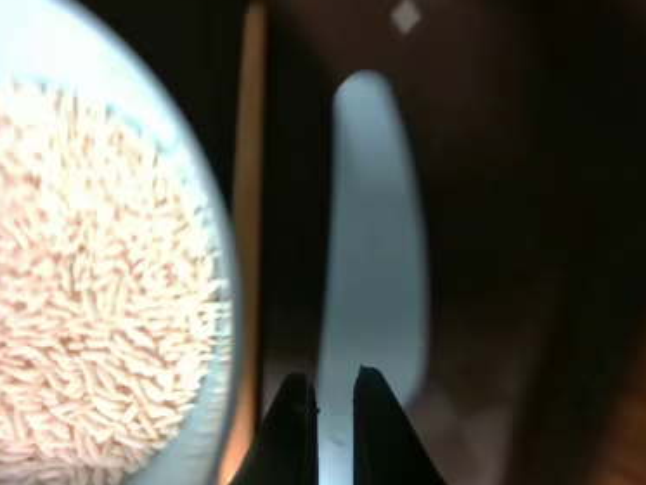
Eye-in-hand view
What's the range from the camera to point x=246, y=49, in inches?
5.1 in
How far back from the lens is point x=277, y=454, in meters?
0.072 m
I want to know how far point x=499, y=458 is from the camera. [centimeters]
13.2 cm
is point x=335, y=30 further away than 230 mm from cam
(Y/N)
N
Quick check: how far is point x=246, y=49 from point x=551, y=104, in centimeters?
7.3 cm
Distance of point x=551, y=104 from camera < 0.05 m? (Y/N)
N
